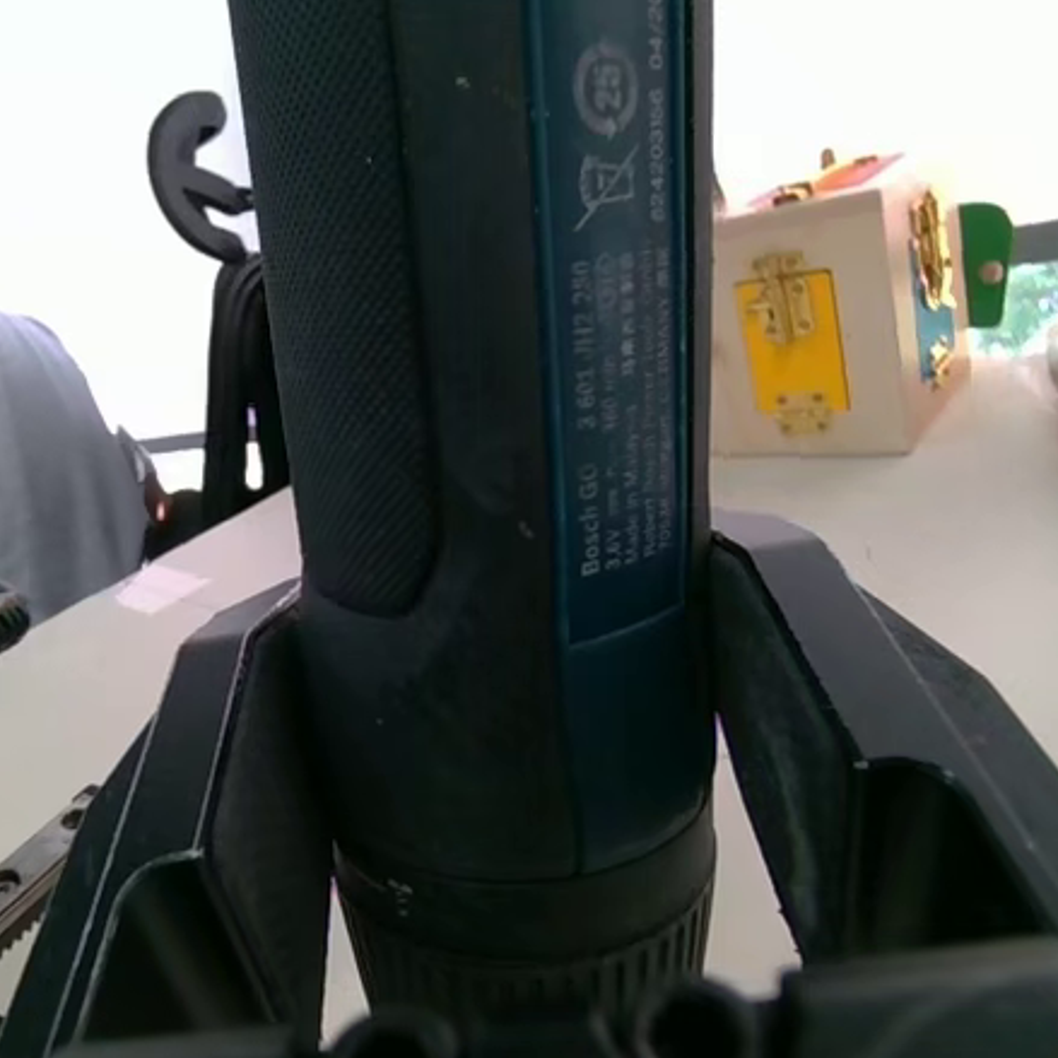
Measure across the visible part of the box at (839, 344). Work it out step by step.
Real size: about 15.1 cm
Opposite edges: (839, 165), (839, 454)
Size in pixels = 454 - 165 = 289 px
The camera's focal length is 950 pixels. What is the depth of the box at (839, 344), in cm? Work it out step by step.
Depth = focal length * real size / size in pixels = 950 * 15.1 / 289 = 49.6 cm
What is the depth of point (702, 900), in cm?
9.1
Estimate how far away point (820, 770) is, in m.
0.06
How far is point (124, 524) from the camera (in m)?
1.01
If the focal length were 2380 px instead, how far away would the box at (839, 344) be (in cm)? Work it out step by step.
Depth = focal length * real size / size in pixels = 2380 * 15.1 / 289 = 124.4 cm
